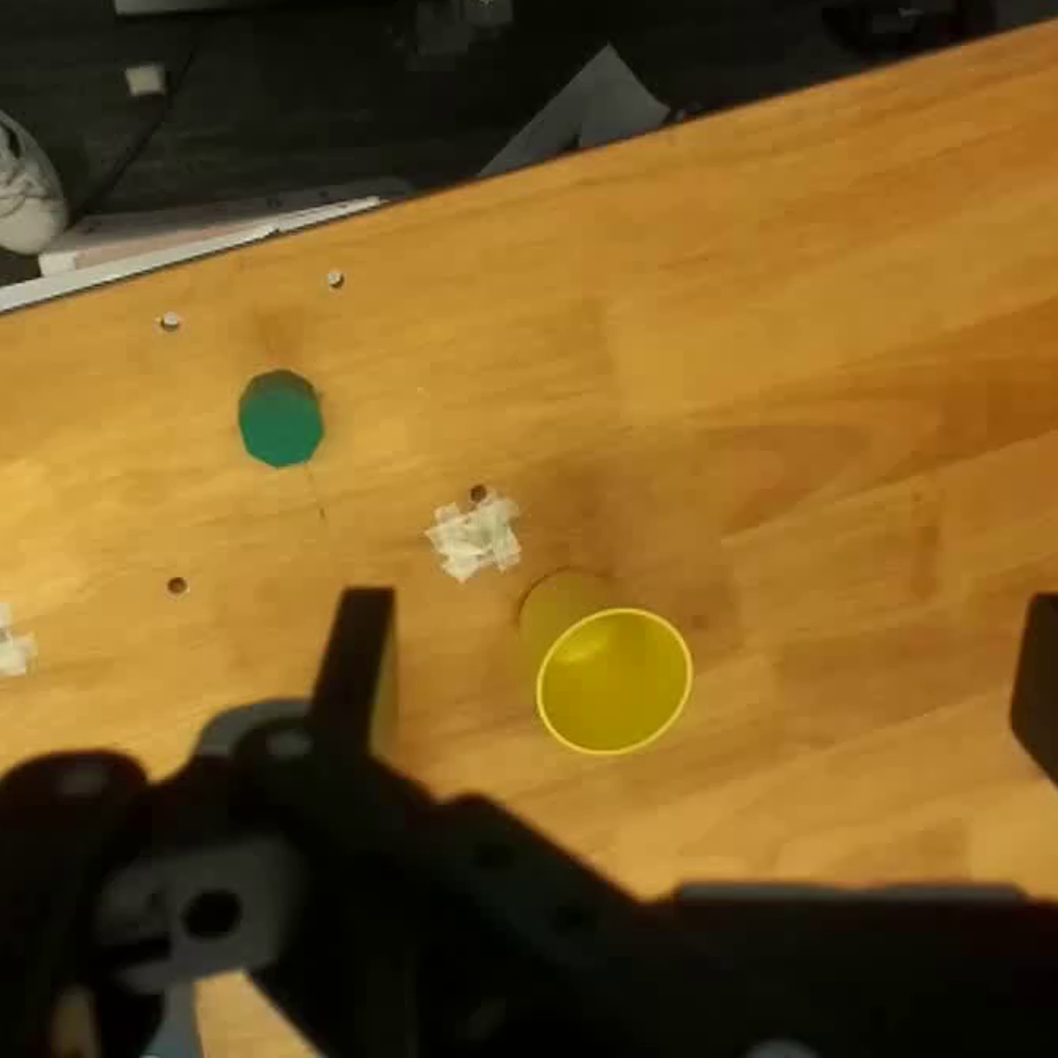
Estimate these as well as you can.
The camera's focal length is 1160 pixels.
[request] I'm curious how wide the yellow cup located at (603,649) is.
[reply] ~3.6 inches
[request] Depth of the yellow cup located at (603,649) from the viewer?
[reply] ~25.0 inches
